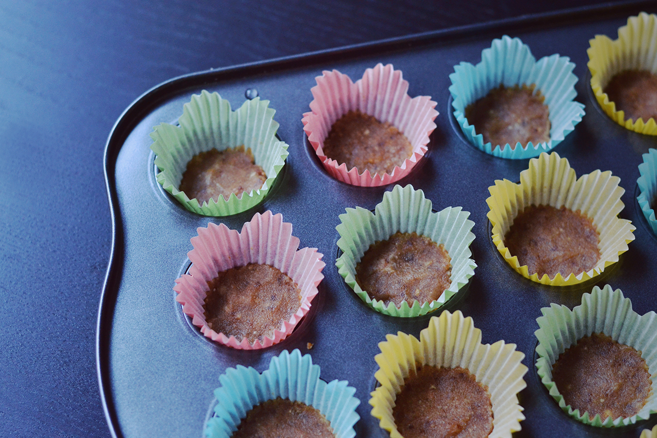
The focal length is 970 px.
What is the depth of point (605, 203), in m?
0.337
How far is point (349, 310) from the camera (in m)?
0.322
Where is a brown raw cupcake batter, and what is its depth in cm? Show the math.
Position in the image: (553, 241)
Endpoints: (507, 232), (599, 249)
Size in the image = sqrt((599 - 507)^2 + (249 - 232)^2) = 94 px
Actual size ≈ 3.3 cm
Distance from the camera = focal length * actual size / size in the image = 970 * 3.3 / 94 = 34.1 cm
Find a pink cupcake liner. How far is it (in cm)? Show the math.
Position in the image: (242, 253)
Endpoints: (173, 286), (321, 253)
Size in the image = sqrt((321 - 173)^2 + (286 - 253)^2) = 152 px
Actual size ≈ 5.0 cm
Distance from the camera = focal length * actual size / size in the image = 970 * 5.0 / 152 = 31.9 cm
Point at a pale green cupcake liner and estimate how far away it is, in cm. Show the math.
Position in the image: (405, 220)
Endpoints: (341, 237), (468, 246)
Size in the image = sqrt((468 - 341)^2 + (246 - 237)^2) = 127 px
Actual size ≈ 4.4 cm
Distance from the camera = focal length * actual size / size in the image = 970 * 4.4 / 127 = 33.6 cm
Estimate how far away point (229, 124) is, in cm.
34.7
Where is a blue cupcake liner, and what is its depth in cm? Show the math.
Position in the image: (511, 73)
Endpoints: (449, 78), (583, 106)
Size in the image = sqrt((583 - 449)^2 + (106 - 78)^2) = 137 px
Actual size ≈ 5.1 cm
Distance from the camera = focal length * actual size / size in the image = 970 * 5.1 / 137 = 36.1 cm
